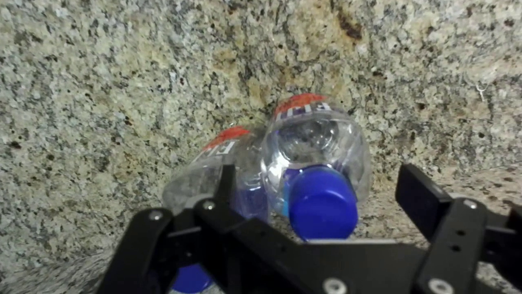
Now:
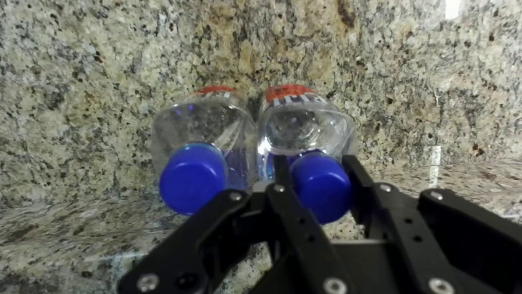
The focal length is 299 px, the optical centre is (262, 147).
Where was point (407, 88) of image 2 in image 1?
[440, 88]
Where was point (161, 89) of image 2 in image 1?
[184, 138]
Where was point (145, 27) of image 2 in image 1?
[160, 86]
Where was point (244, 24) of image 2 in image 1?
[247, 63]
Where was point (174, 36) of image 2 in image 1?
[186, 89]
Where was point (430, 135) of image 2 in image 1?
[481, 135]
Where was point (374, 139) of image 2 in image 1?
[411, 149]
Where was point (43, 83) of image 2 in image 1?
[91, 151]
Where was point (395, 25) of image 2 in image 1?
[410, 24]
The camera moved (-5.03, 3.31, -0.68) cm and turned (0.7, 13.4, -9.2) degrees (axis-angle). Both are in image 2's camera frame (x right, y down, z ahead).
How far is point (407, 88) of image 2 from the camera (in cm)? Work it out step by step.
Same point in image 1: (440, 88)
Lens distortion: small
With the camera's turn undone = (440, 88) rotated by (-0.7, -13.4, 9.2) degrees = (361, 119)
Shift in x = 361 − 407 = -46 px
Pixels from centre = 361 − 262 = 99 px
Depth = (focal length × move right − pixels from centre × move ahead) ÷ shift = (299 × (-5.03) − 99 × (-0.68)) ÷ (-46) = (-1503.97 − (-67.32)) ÷ (-46) = -1436.65 ÷ (-46) = 31.2 cm
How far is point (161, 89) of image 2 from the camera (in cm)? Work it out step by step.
Same point in image 1: (184, 138)
Lens distortion: small
With the camera's turn undone = (184, 138) rotated by (-0.7, -13.4, 9.2) degrees = (106, 121)
Shift in x = 106 − 161 = -55 px
Pixels from centre = 106 − 262 = -156 px
Depth = (focal length × move right − pixels from centre × move ahead) ÷ shift = (299 × (-5.03) − (-156) × (-0.68)) ÷ (-55) = (-1503.97 − 106.08) ÷ (-55) = -1610.05 ÷ (-55) = 29.3 cm
